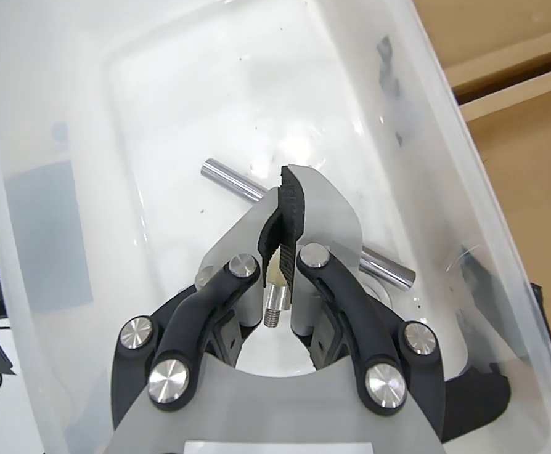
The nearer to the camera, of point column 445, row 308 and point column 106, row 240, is point column 445, row 308.
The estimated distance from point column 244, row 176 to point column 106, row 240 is 11.8 centimetres.
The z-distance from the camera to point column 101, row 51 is 23.1 centimetres.
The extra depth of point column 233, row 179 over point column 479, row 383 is 7.5 centimetres.
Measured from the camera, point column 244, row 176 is 21.1 centimetres away.
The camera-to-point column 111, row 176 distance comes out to 23.5 centimetres.
